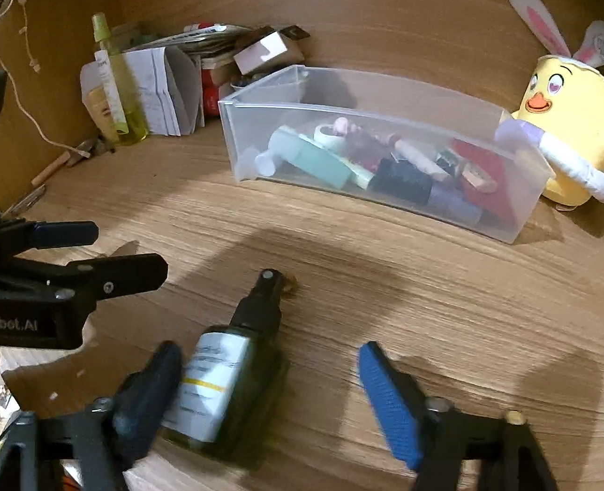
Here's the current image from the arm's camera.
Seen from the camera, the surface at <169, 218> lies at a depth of 22.4 centimeters.
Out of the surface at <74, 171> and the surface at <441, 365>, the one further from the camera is the surface at <74, 171>.
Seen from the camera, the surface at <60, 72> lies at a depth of 28.9 centimeters.
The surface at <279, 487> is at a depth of 9.2 centimeters.
